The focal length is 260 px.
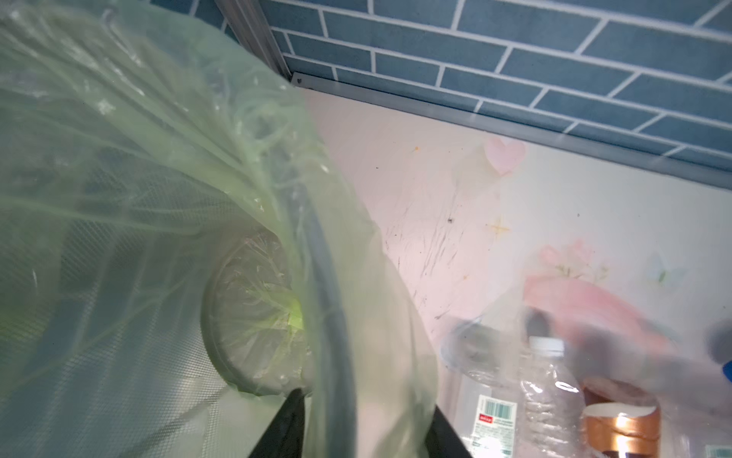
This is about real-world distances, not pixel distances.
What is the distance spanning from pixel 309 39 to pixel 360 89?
92mm

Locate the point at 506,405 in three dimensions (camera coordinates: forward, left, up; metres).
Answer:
(0.259, -0.152, -0.146)

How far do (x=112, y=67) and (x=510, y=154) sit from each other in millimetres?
397

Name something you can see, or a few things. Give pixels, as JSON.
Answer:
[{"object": "bin", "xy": [119, 237]}]

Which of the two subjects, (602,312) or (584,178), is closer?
(602,312)

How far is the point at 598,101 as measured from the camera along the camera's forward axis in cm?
30.2

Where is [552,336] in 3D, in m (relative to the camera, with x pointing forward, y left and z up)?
(0.317, -0.243, -0.100)

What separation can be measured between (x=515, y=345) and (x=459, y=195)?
0.628 feet

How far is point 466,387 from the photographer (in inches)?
12.65

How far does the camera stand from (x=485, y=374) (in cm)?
32.0

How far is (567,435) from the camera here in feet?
0.992

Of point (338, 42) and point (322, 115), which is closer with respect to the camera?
point (338, 42)

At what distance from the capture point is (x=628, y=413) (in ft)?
0.805

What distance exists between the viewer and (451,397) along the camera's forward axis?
32.2cm

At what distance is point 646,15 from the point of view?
0.215 metres

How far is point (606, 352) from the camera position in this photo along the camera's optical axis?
0.308 m

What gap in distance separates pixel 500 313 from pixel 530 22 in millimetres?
293
